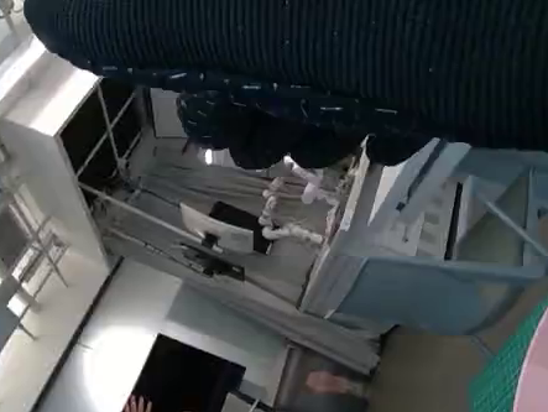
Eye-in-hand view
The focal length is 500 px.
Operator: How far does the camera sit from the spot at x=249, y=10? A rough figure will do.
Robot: About 77 mm.
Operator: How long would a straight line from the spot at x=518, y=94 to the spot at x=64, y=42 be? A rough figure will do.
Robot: About 76 mm.
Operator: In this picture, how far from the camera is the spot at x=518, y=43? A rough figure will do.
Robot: About 65 mm.
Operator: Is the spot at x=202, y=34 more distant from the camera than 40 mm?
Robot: Yes.
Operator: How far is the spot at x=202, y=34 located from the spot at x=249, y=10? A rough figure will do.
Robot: About 9 mm.
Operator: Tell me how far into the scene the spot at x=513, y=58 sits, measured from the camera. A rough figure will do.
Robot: About 66 mm.
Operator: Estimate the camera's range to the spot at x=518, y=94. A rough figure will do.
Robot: About 67 mm.
